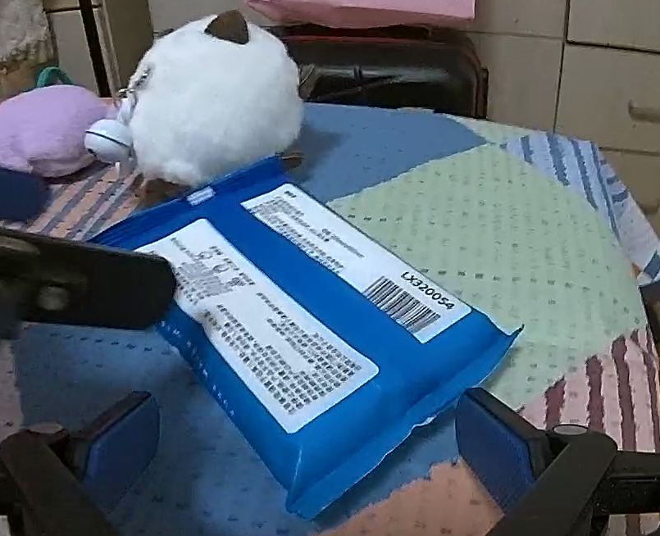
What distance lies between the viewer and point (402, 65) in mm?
750

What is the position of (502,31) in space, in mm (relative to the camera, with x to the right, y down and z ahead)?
(274, -370, 886)

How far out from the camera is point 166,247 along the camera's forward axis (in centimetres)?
19.9

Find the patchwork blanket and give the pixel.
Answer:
[480, 220]

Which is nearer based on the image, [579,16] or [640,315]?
[640,315]

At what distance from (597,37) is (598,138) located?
0.597ft

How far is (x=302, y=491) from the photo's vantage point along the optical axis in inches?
5.44

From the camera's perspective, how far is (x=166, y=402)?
0.566ft

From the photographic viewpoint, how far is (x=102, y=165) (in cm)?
29.2

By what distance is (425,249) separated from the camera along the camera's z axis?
0.749 ft

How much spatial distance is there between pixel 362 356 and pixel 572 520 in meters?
0.093

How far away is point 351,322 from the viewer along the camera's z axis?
169mm

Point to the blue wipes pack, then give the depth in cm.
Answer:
(316, 327), 16.8 cm

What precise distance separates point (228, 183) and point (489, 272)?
10.2 cm

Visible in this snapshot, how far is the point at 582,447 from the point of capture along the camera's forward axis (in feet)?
0.300

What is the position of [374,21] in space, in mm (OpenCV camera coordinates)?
(62, -331, 777)

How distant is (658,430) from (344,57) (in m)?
0.689

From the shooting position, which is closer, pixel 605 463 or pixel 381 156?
pixel 605 463

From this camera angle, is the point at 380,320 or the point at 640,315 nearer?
the point at 380,320
